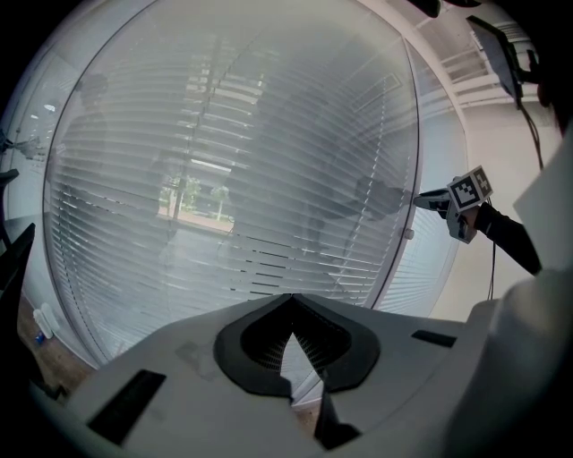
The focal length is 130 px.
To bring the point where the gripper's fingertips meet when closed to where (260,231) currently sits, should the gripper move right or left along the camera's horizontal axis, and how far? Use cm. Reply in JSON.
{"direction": "left", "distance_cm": 5.8}

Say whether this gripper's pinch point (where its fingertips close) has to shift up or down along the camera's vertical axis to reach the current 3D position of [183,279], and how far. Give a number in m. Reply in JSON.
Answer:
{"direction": "down", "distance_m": 0.041}

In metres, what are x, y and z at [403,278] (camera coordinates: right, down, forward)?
(0.447, 0.196, 0.416)

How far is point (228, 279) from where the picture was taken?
0.23 metres

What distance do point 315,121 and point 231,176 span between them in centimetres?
19.8

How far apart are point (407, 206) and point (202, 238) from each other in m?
0.55

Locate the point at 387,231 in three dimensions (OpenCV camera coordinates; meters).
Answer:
(0.283, 0.008, 0.338)

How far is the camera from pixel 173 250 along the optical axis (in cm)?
19.2

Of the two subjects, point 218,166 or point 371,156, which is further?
point 371,156

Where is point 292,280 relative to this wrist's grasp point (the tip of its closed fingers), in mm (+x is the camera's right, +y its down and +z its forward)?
(0, 55, 160)

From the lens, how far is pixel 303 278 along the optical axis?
27.7 cm

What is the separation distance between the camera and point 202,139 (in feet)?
0.58

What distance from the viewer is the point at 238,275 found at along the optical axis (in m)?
0.23

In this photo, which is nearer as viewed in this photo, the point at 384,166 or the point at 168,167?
the point at 168,167

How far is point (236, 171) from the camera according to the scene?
205mm

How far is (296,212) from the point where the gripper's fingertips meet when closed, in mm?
161

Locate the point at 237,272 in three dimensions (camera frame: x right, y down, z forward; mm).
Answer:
(-93, 81, 233)

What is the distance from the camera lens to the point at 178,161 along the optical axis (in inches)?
6.78

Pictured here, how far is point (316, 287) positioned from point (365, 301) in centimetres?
21.3

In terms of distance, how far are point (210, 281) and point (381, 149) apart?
502mm

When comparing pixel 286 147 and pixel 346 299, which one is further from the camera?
pixel 346 299

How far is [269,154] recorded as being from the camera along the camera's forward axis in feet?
0.70

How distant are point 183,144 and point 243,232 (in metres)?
0.18

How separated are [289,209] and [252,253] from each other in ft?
0.34

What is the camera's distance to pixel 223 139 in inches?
7.40
